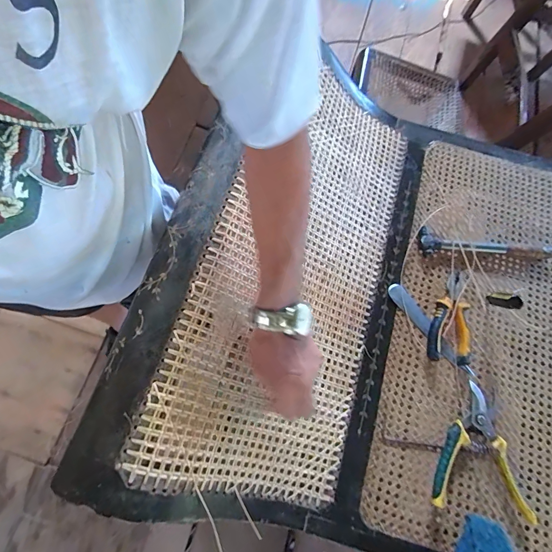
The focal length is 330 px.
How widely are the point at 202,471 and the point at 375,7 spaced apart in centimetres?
254.1

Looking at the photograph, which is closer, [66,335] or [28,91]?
[28,91]

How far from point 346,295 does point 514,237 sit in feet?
1.147

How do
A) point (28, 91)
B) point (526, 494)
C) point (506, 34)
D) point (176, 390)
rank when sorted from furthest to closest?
point (506, 34) → point (526, 494) → point (176, 390) → point (28, 91)

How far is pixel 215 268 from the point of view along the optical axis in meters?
0.432

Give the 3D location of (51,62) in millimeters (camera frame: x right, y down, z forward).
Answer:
(-119, -112, 163)

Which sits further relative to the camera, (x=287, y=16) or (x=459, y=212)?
(x=459, y=212)

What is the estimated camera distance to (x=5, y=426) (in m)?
1.039

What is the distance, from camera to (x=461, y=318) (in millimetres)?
558

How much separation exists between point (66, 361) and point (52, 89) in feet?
3.887

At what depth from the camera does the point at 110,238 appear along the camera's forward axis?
389mm

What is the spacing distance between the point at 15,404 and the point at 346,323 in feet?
3.814

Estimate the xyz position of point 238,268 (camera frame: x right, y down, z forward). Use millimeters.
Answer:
(-53, -11, 449)

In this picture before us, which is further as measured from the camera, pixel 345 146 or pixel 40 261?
pixel 345 146

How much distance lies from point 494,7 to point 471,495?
247.2cm

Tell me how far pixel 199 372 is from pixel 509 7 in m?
2.459

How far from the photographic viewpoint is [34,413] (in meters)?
1.066

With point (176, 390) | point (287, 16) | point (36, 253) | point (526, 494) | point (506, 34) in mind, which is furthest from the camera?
point (506, 34)

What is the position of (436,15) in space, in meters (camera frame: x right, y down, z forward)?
(1.007, -1.643, 2.052)

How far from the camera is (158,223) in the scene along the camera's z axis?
0.473m

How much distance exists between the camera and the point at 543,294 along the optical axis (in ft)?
1.962

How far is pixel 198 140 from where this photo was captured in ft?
4.712

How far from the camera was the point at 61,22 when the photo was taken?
153mm
